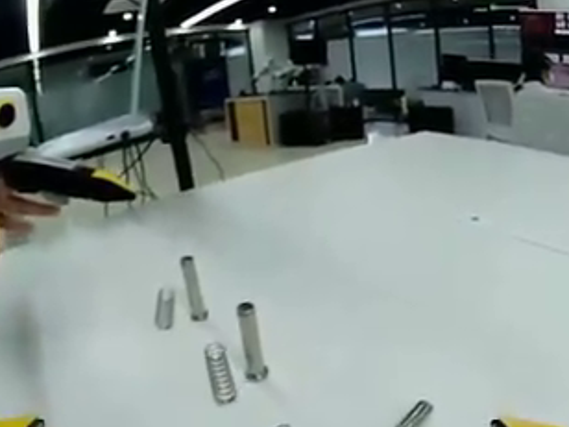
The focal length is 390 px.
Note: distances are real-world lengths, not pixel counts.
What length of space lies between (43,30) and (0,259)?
224.66 inches

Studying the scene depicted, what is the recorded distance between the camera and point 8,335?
32.0 cm

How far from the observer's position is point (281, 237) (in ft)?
1.626

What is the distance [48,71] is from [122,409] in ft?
20.155

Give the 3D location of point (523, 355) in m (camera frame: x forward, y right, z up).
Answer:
(0.237, 0.180, -0.099)

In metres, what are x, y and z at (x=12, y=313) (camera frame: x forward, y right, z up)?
(0.363, -0.315, -0.109)

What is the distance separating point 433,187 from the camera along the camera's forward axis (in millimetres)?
649

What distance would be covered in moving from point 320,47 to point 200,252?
17.676 ft

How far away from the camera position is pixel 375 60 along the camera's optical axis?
18.700 ft

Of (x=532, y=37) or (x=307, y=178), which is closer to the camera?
(x=307, y=178)

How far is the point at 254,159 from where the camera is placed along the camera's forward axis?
4757 mm

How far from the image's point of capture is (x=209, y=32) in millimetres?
5663

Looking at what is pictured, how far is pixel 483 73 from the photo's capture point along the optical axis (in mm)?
4153

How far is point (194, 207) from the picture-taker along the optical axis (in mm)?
663

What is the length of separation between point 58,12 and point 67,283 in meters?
5.536

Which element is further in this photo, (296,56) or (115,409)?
(296,56)

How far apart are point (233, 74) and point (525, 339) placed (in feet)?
20.386

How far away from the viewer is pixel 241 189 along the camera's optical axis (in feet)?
2.428

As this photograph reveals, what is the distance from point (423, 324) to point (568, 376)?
12.8cm

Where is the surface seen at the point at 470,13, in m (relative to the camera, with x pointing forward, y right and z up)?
(4.461, 2.570, 2.793)

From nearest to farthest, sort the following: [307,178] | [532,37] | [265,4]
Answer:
[307,178], [532,37], [265,4]

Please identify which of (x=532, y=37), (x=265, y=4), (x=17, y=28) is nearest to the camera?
(x=532, y=37)

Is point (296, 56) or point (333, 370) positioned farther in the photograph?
point (296, 56)
